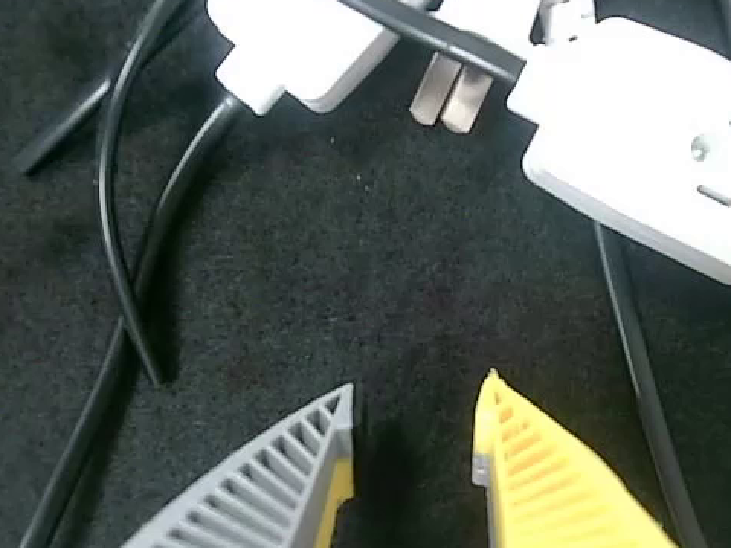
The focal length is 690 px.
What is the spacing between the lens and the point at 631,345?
0.440 ft

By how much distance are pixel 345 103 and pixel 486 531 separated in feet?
0.30

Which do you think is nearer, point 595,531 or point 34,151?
point 595,531

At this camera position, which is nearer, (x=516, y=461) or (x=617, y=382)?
(x=516, y=461)

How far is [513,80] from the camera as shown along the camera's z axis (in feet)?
0.39

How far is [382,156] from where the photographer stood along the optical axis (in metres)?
0.14

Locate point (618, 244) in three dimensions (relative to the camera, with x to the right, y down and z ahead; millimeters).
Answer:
(50, -6, 137)

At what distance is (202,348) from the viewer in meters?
0.14

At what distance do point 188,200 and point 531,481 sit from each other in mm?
89

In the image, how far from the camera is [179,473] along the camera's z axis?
0.14m

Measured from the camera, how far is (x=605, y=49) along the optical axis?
4.64 inches

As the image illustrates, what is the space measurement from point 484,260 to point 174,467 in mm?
75

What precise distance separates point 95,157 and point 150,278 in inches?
1.02

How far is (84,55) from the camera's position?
152mm

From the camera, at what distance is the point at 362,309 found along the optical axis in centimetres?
14.1

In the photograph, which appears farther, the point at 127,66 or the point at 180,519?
the point at 127,66

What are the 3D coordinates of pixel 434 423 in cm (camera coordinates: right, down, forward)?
(1.4, 3.0, 13.7)

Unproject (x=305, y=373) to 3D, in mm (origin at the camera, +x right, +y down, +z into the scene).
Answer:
(-12, 20, 140)

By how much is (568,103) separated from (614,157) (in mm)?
12

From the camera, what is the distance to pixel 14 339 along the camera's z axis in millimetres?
146
